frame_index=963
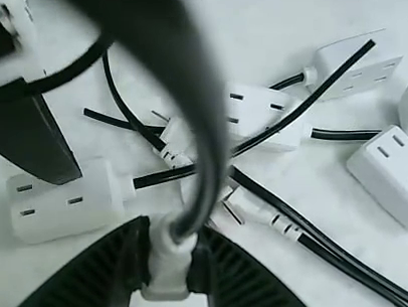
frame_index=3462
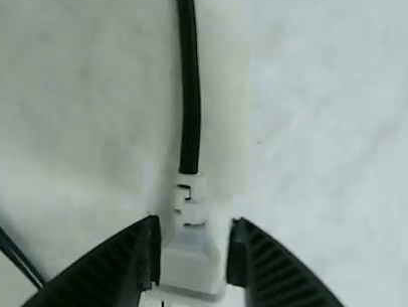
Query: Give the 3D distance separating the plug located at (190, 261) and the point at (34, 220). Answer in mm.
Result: 49 millimetres or so.
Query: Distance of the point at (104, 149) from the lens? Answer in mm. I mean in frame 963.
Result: Depth: 236 millimetres.
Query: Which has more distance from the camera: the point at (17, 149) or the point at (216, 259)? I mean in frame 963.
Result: The point at (17, 149), by depth.
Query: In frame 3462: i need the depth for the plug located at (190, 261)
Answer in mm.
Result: About 129 millimetres from the camera.
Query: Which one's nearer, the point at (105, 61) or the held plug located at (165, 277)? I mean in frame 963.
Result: That's the held plug located at (165, 277).
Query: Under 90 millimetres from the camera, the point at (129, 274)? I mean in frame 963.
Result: nope
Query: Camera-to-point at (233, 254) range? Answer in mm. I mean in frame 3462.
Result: Somewhere near 117 millimetres.
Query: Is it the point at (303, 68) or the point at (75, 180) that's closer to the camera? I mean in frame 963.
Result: The point at (75, 180) is closer to the camera.
